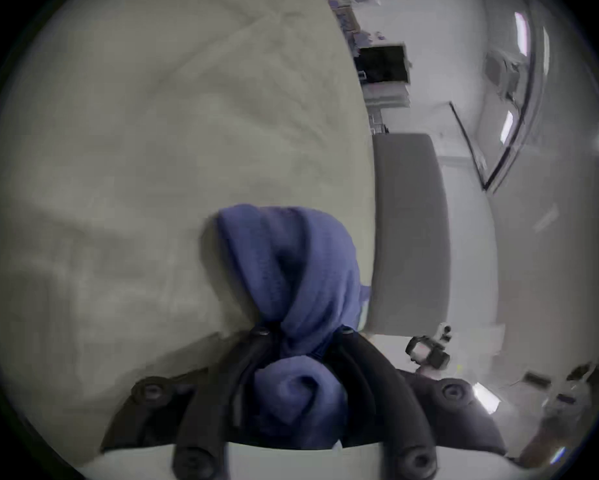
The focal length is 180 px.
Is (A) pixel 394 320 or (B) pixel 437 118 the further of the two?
(B) pixel 437 118

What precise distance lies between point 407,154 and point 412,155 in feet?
0.135

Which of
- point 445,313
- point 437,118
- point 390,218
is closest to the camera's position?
point 445,313

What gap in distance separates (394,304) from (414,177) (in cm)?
84.7

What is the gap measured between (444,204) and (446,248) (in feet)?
0.948

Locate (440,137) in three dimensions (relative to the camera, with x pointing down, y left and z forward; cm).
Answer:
(-450.9, -619.8, 573.9)

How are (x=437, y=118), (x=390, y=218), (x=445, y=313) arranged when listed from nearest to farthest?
(x=445, y=313) < (x=390, y=218) < (x=437, y=118)

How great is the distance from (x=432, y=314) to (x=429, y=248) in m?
0.380

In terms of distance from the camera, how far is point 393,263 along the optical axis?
97.7cm

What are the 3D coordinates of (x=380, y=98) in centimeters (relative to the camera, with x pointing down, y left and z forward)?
(-474.2, -271.0, 460.3)

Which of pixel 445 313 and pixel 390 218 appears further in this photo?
pixel 390 218

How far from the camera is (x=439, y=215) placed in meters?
0.928

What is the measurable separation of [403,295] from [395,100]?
261.86 inches

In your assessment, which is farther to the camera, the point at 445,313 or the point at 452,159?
the point at 452,159

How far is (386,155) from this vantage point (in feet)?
3.939

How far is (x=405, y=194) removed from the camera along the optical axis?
1.064 metres

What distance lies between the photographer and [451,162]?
557.9 centimetres

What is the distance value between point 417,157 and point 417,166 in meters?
0.086

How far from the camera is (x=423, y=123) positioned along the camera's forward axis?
5.601 metres

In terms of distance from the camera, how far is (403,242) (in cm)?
98.6

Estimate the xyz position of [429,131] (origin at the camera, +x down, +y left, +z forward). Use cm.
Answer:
(-474.1, -566.6, 583.5)

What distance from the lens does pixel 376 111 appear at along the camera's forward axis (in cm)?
509.0

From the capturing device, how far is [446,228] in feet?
2.925
